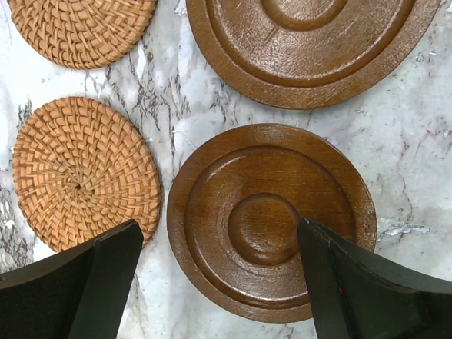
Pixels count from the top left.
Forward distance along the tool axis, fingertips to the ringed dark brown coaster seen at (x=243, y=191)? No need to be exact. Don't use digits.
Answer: Two centimetres.
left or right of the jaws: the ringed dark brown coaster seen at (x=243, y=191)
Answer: Right.
